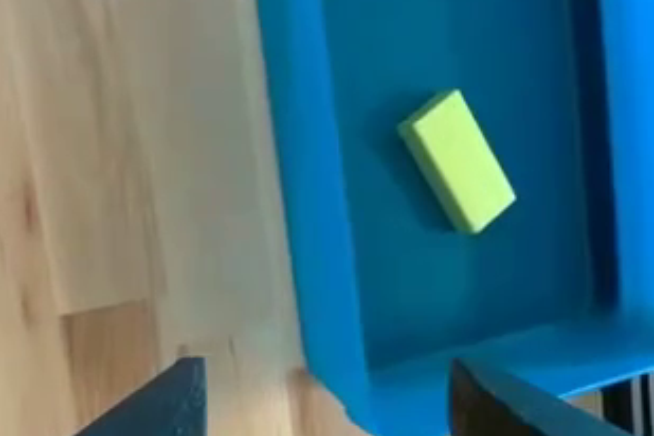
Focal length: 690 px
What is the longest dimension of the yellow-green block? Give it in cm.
6.4 centimeters.
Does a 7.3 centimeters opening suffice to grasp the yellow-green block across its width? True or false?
True.
